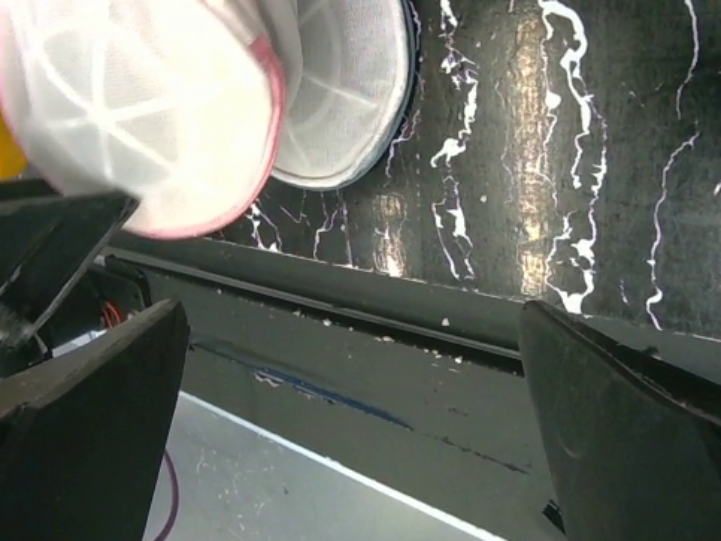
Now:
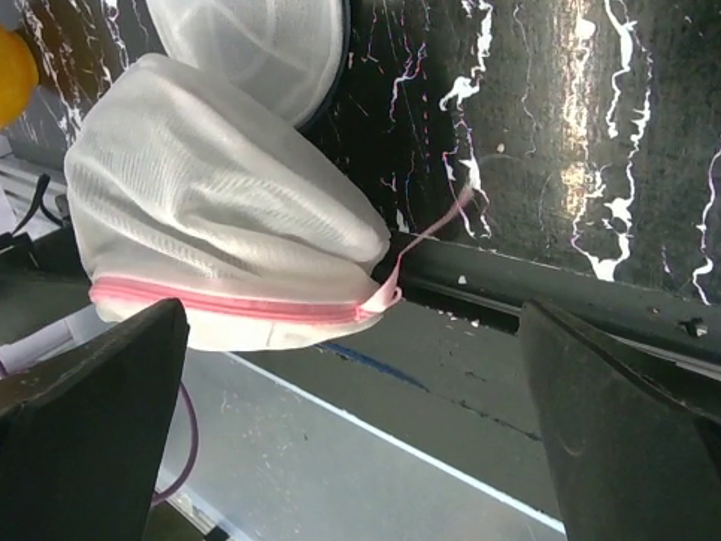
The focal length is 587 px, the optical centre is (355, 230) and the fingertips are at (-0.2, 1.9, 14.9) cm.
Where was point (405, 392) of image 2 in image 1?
[389, 433]
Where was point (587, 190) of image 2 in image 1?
[557, 233]
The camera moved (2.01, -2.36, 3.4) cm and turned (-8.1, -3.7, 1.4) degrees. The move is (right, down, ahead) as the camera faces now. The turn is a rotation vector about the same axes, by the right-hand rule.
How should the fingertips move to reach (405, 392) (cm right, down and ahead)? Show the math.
Match in image 1: (389, 433)
Lens distortion: small
With the camera's turn undone = (389, 433) rotated by (8.1, 3.7, -1.4) degrees = (429, 343)
Parallax in y = 343 − 392 = -49 px
Pixels from centre = 343 − 230 = 113 px
Depth = (focal length × move down − pixels from centre × move ahead) / parallax = (587 × (-2.36) − 113 × 3.4) / (-49) = (-1385.32 − 384.2) / (-49) = -1769.52 / (-49) = 36.1 cm
Right of the camera = (x − centre x) × depth / focal length = (405 − 355) × 36.1 / 587 = 3.1 cm
Down from the camera = (y − centre y) × depth / focal length = (392 − 230) × 36.1 / 587 = 10.0 cm
From the fingertips = (right, down, depth) − fingertips = (3.1, 10.0, 36.1) − (-0.2, 1.9, 14.9) = (3.3, 8.1, 21.2) cm
Between the fingers? no
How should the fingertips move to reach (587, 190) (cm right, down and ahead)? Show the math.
Match in image 1: (557, 233)
Lens distortion: small
With the camera's turn undone = (557, 233) rotated by (8.1, 3.7, -1.4) degrees = (602, 143)
Parallax in y = 143 − 190 = -47 px
Pixels from centre = 143 − 230 = -87 px
Depth = (focal length × move down − pixels from centre × move ahead) / parallax = (587 × (-2.36) − (-87) × 3.4) / (-47) = (-1385.32 − (-295.8)) / (-47) = -1089.52 / (-47) = 23.2 cm
Right of the camera = (x − centre x) × depth / focal length = (587 − 355) × 23.2 / 587 = 9.2 cm
Down from the camera = (y − centre y) × depth / focal length = (190 − 230) × 23.2 / 587 = -1.6 cm
From the fingertips = (right, down, depth) − fingertips = (9.2, -1.6, 23.2) − (-0.2, 1.9, 14.9) = (9.4, -3.5, 8.3) cm
Between the fingers? no
